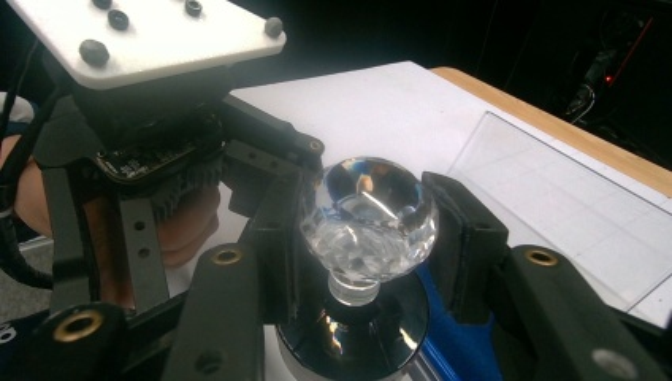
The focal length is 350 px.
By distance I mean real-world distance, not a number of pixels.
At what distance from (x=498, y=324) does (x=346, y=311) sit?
0.122ft

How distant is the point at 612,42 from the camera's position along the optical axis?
152.4 centimetres

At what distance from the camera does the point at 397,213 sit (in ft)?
0.257

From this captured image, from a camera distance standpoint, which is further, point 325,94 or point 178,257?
point 325,94

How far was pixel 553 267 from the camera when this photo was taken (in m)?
0.065

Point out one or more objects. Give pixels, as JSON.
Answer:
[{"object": "clear faceted crystal ball", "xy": [368, 216]}]

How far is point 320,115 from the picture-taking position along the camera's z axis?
423 millimetres

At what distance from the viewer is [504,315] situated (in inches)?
2.69

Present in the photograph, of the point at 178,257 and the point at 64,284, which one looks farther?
the point at 178,257

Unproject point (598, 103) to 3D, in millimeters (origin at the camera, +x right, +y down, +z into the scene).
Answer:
(1253, -410, 1628)

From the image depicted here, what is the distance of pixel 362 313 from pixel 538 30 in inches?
56.33

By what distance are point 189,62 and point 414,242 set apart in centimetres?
7.6

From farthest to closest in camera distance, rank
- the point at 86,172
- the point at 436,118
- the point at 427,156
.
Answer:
the point at 436,118
the point at 427,156
the point at 86,172

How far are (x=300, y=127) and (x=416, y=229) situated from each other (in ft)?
1.092

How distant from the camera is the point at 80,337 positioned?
5.2cm

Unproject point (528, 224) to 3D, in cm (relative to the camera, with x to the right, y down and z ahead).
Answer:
(16.4, 2.9, 29.1)

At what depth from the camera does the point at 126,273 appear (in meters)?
0.120

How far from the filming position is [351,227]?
76 millimetres
